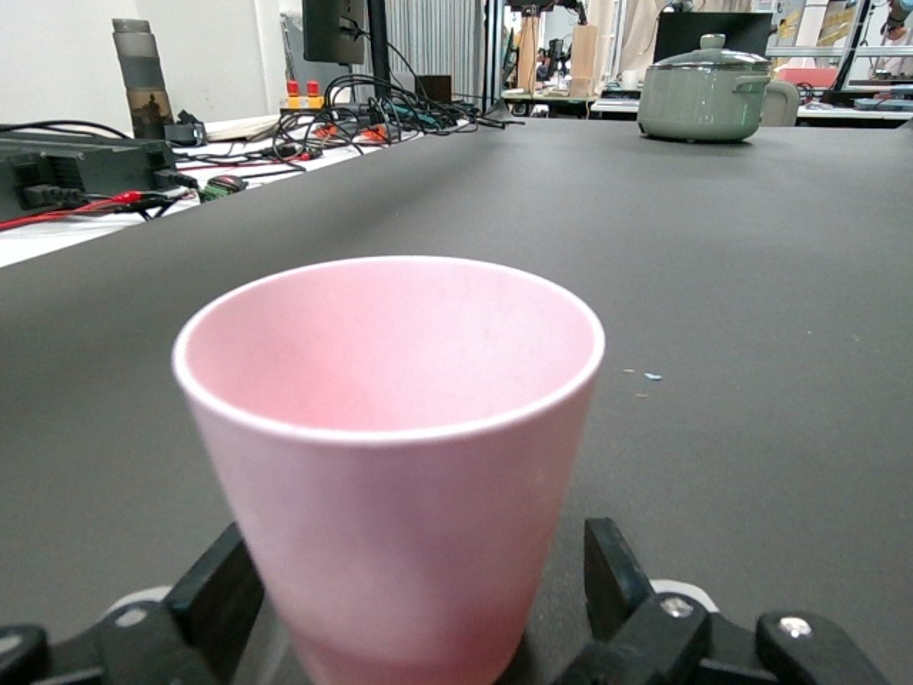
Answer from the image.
offset fingertips→the pink cup at pixel <388, 406>, gripper frame, all three axes
Report lengths in cm. Tell me briefly.
Answer: Approximately 0.9 centimeters to the left, 4.8 centimeters up and 1.2 centimeters back.
